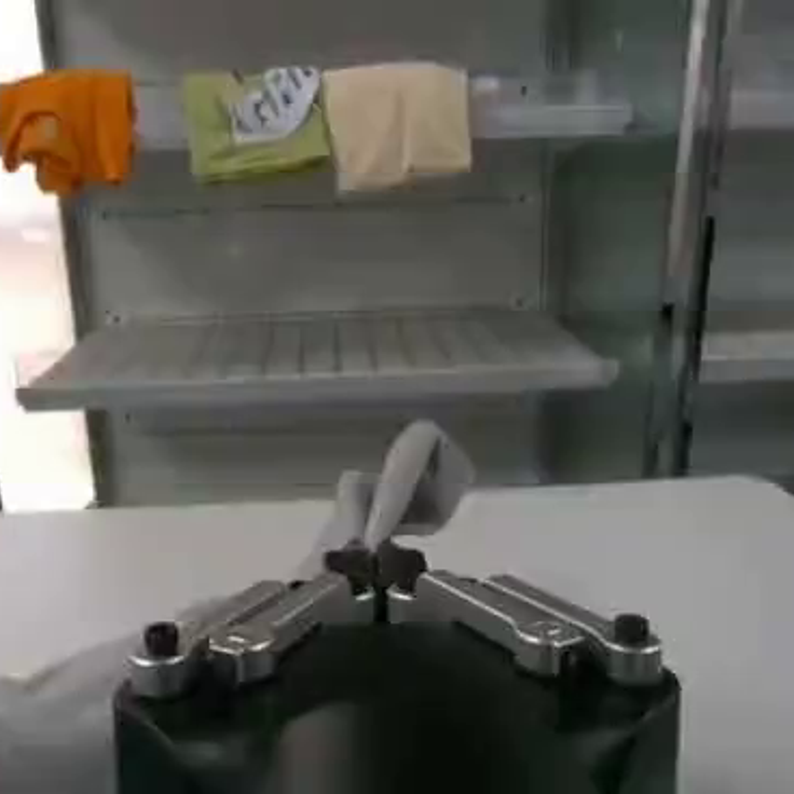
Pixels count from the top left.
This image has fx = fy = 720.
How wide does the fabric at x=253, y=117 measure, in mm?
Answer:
179 millimeters
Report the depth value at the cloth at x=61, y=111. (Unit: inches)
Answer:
36.7 inches
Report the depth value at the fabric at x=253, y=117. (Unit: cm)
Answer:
95.4 centimeters
